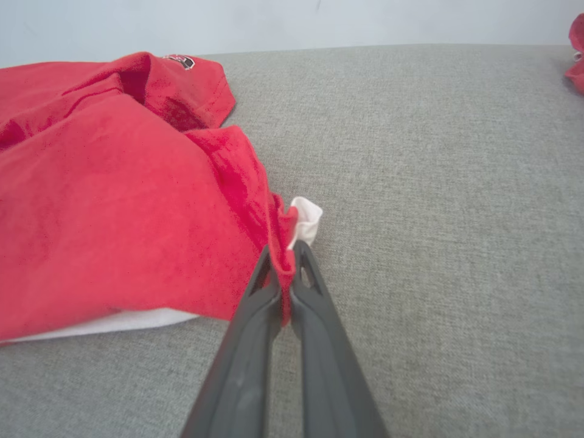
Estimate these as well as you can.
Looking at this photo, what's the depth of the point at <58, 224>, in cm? I'd say 14.3 centimeters.
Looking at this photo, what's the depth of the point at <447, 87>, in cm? I'd say 22.3 centimeters.
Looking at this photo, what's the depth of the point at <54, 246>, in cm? I'd say 13.9 centimeters.
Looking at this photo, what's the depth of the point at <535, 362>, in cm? I'd say 10.1 centimeters.
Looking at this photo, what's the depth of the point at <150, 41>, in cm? I'd say 54.8 centimeters.
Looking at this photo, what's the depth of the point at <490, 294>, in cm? I'd say 11.8 centimeters.
